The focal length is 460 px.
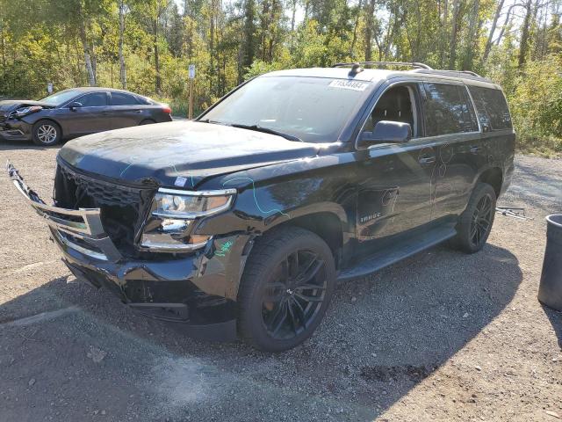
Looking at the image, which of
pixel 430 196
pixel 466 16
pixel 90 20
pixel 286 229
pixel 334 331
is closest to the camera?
pixel 286 229

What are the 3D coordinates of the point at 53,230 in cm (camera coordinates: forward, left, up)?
(314, 155, -13)

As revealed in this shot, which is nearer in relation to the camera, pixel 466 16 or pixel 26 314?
pixel 26 314

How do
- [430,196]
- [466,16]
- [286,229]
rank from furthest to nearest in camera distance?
[466,16] > [430,196] > [286,229]

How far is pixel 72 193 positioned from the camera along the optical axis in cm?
315

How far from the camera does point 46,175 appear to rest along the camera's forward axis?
307 inches

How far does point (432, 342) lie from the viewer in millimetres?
3527

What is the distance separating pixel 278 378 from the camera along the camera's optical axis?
295cm

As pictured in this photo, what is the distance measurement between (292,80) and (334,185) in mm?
1449

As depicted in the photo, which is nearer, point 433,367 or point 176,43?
point 433,367

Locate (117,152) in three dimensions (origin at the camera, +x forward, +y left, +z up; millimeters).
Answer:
(2943, 1045, 373)

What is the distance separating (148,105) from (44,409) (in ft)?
34.6

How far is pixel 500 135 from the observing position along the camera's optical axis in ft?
17.6

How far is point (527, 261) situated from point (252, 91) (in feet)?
12.3

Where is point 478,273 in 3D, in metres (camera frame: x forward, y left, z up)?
(4.92, -2.10, -0.67)

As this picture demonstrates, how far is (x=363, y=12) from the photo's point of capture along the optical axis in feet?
95.7

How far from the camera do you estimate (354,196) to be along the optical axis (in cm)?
340

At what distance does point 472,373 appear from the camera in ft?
10.5

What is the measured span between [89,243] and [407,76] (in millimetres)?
2984

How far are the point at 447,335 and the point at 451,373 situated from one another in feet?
1.68

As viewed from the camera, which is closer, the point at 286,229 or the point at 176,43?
the point at 286,229

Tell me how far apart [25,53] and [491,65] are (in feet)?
84.9

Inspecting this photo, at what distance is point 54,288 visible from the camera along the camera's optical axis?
384 centimetres
